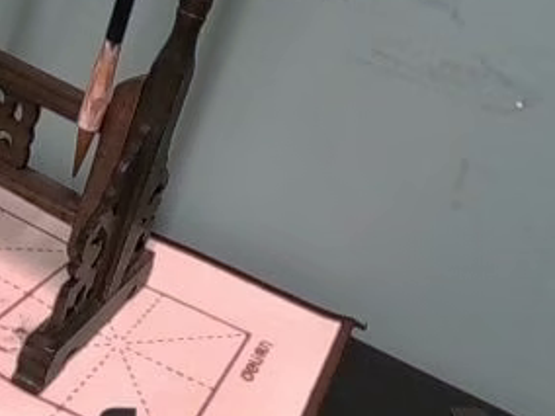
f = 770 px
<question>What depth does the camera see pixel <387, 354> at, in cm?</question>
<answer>42.8 centimetres</answer>
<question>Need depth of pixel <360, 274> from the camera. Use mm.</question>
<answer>442 millimetres</answer>
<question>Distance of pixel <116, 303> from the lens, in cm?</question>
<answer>36.9 centimetres</answer>
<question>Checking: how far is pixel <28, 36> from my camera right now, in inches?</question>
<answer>17.2 inches</answer>
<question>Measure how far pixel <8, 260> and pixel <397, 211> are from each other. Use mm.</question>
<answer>206 millimetres</answer>
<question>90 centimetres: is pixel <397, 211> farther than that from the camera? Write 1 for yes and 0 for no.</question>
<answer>0</answer>
